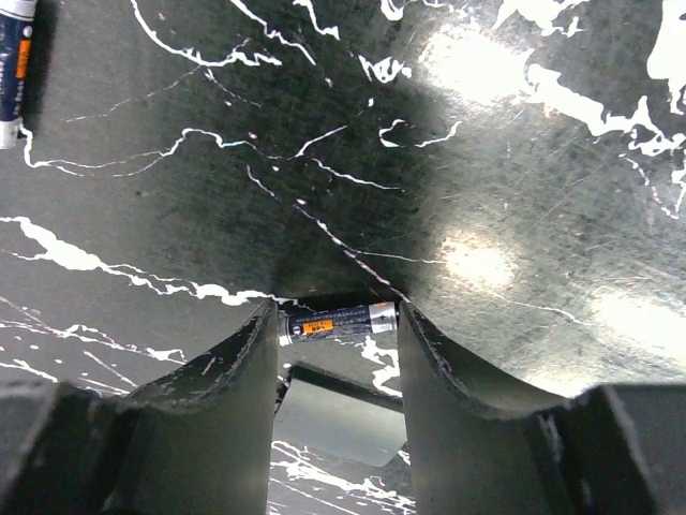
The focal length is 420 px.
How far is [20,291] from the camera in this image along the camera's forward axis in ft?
0.510

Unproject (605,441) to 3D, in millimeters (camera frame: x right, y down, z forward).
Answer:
(23, 16, 37)

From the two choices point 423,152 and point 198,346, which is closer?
point 423,152

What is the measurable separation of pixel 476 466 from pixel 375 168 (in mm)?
87

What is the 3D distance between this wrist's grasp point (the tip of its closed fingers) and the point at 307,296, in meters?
0.015

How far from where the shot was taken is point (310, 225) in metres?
0.137

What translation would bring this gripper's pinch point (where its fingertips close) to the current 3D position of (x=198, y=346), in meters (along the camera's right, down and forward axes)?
(-0.057, 0.014, 0.016)

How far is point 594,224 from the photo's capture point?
13.2cm

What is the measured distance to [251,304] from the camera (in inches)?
6.05

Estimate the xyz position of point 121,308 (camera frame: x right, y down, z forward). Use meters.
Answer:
(-0.085, 0.018, 0.158)

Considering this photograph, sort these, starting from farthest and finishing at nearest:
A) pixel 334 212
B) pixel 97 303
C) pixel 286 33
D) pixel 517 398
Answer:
pixel 97 303 > pixel 334 212 > pixel 286 33 > pixel 517 398

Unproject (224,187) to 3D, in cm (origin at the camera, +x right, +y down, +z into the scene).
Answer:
(-3.8, -2.3, 13.1)

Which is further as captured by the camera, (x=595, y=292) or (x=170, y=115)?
(x=595, y=292)

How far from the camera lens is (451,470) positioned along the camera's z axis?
75mm

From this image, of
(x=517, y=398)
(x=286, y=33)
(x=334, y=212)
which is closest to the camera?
(x=517, y=398)

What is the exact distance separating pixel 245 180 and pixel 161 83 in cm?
3.5

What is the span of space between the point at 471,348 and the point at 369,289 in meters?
0.047

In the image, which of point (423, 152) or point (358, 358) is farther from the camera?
point (358, 358)

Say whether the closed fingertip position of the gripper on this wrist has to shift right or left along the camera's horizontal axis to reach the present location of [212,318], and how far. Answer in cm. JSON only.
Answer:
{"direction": "left", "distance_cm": 4.9}

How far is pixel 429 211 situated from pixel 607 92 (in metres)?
0.057

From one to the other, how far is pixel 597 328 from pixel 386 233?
8.7 cm

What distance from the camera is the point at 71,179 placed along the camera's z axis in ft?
0.433

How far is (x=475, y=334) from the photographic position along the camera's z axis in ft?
0.513

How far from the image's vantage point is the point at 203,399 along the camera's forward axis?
0.069 meters

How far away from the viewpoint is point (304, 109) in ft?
0.389

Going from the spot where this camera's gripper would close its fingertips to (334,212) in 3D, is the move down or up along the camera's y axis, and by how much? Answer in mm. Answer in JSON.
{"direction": "up", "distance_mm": 35}

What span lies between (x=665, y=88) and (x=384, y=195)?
81mm
